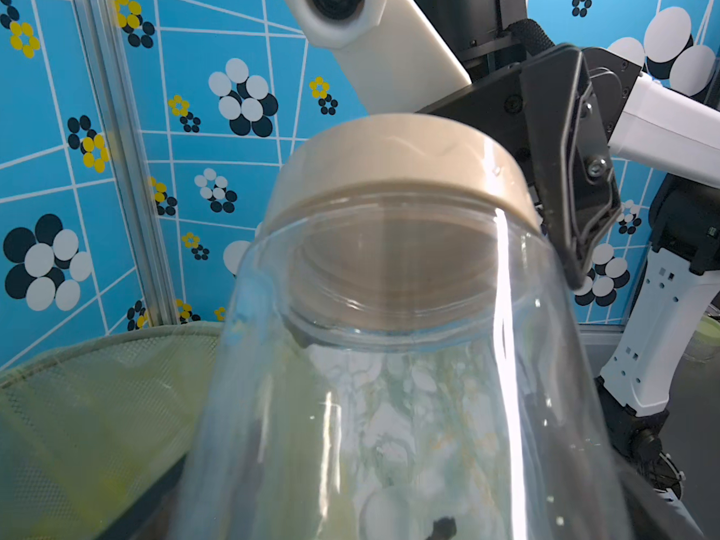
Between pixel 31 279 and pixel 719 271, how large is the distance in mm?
801

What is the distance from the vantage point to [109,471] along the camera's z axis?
1.184 feet

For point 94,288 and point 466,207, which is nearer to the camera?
point 466,207

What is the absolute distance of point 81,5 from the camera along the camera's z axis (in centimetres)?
52.2

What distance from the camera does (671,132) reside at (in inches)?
10.00

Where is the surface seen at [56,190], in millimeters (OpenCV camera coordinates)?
(-414, -106, 531)

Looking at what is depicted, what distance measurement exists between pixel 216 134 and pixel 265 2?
21.4cm

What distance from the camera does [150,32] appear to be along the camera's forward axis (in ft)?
1.84

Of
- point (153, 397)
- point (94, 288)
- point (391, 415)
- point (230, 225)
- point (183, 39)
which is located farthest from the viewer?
point (230, 225)

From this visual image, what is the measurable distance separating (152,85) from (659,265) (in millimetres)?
757

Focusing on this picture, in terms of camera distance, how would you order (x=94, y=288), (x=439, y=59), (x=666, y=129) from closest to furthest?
(x=439, y=59) → (x=666, y=129) → (x=94, y=288)

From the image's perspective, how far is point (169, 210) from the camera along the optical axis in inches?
27.58

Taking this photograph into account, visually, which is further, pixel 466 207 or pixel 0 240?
pixel 0 240

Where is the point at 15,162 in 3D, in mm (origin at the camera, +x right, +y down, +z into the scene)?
(-416, -125, 471)

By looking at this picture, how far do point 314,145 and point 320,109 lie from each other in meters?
0.57

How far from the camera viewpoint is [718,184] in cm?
29.3

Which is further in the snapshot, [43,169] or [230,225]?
[230,225]

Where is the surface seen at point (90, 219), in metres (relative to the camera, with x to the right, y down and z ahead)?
(-0.413, -0.077, 0.597)

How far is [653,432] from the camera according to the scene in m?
0.43

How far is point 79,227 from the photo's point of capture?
22.69 inches

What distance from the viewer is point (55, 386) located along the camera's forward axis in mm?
321

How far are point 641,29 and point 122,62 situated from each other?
830 mm

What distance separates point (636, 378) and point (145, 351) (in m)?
0.53
